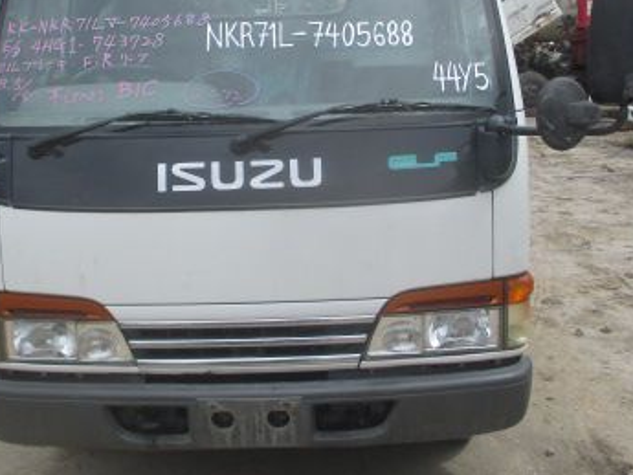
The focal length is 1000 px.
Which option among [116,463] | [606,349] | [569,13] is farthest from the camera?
[569,13]

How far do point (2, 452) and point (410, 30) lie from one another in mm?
2466

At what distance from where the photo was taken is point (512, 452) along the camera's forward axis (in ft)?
13.6

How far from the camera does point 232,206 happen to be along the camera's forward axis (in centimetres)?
308

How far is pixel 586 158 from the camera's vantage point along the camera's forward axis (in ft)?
41.3

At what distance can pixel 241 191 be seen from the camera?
3.09 m

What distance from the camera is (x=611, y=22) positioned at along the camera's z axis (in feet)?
10.8

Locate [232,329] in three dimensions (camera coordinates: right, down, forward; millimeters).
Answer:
(-265, 286, 3140)

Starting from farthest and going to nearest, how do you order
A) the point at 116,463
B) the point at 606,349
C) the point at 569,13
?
1. the point at 569,13
2. the point at 606,349
3. the point at 116,463

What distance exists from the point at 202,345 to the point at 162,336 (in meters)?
0.13

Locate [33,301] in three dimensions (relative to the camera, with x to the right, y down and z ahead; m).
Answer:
(-0.90, 0.20, 3.17)

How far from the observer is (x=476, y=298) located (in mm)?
3198

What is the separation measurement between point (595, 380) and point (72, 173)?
2963mm

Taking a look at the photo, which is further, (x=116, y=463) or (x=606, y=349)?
(x=606, y=349)

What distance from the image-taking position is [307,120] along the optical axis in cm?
314

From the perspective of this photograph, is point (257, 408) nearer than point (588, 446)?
Yes

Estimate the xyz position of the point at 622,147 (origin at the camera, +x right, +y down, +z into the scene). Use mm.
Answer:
(4099, -1208, 13384)

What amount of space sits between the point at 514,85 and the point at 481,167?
372 mm

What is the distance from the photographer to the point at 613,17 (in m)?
3.27

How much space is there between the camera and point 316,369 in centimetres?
317

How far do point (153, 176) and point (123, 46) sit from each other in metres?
0.56

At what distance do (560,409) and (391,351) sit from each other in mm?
1688

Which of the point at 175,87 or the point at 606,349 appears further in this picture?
the point at 606,349
